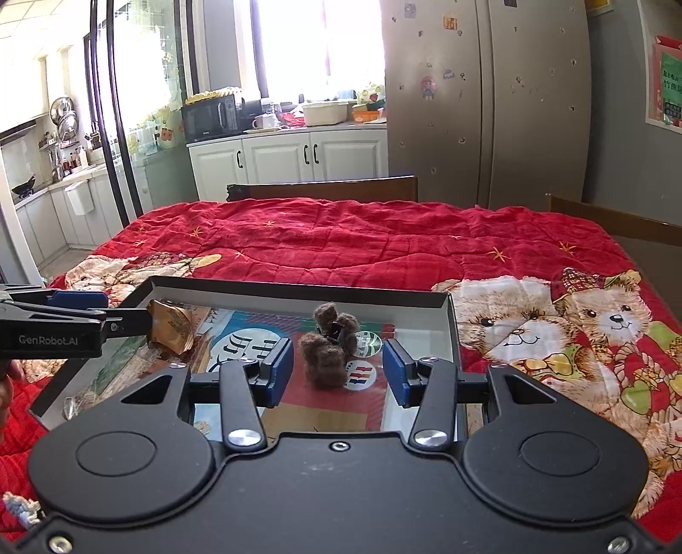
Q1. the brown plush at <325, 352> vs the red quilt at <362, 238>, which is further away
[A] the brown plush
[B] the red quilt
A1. [B]

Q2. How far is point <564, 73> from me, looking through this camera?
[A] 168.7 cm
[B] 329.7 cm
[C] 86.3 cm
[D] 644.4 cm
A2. [C]

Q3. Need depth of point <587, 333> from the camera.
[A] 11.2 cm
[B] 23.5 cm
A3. [B]

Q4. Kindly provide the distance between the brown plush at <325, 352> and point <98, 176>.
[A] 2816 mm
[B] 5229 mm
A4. [A]

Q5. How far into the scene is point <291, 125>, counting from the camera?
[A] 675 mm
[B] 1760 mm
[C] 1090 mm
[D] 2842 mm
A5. [B]

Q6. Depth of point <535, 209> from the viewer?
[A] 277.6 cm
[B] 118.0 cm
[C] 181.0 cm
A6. [B]

